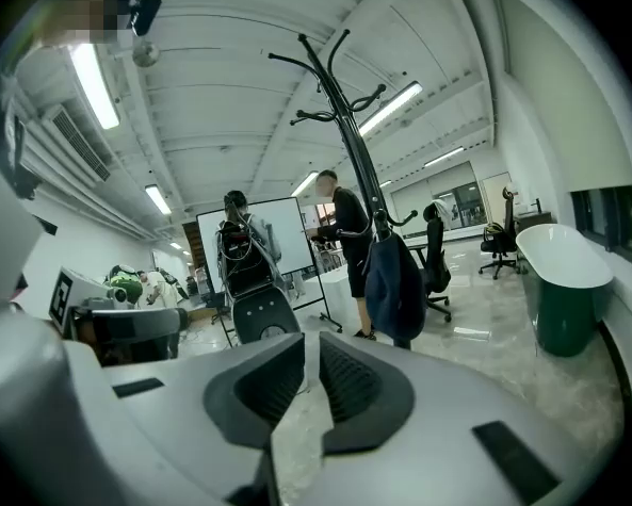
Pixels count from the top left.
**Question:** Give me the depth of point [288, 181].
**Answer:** 4.14 metres

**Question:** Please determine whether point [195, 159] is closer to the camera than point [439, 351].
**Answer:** no

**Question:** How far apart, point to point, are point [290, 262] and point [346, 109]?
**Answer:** 1.56 metres

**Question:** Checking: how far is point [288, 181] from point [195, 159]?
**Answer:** 2.45 metres

